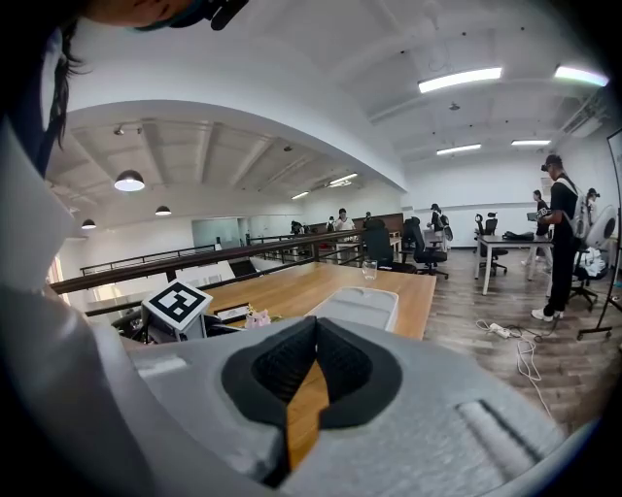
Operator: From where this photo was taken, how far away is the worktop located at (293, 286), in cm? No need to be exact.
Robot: Roughly 83 cm from the viewpoint.
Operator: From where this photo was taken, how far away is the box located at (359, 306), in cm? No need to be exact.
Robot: Roughly 39 cm from the viewpoint.
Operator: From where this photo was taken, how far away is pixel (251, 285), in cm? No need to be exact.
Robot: Roughly 87 cm from the viewpoint.
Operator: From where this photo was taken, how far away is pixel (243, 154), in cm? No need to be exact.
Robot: Roughly 382 cm from the viewpoint.
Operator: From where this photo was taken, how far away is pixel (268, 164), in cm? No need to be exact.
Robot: Roughly 450 cm from the viewpoint.
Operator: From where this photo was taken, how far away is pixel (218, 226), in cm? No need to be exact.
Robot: Roughly 528 cm from the viewpoint.
